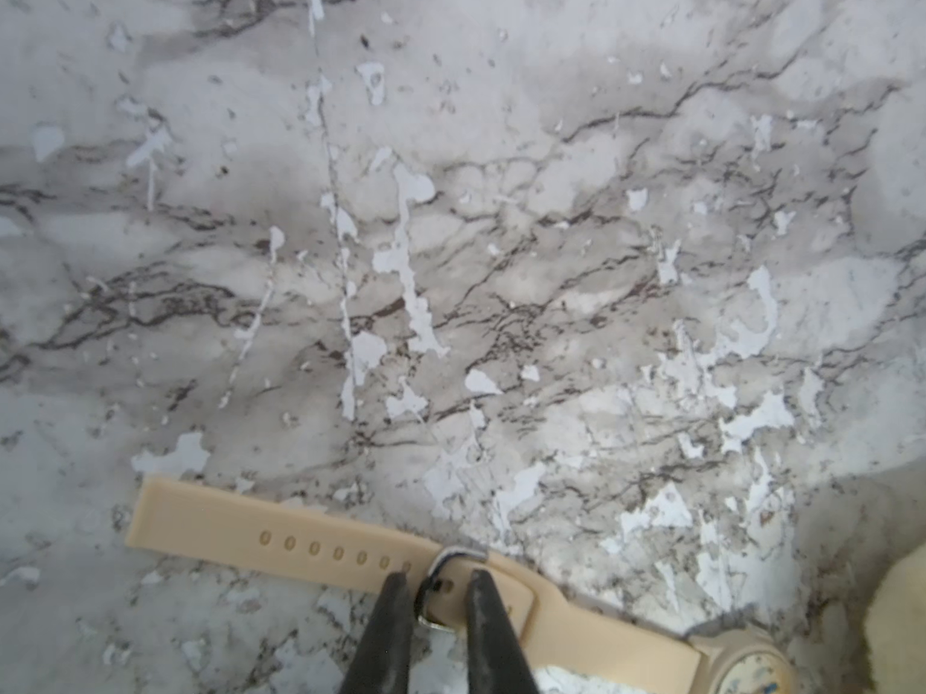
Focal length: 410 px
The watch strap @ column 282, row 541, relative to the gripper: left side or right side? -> left
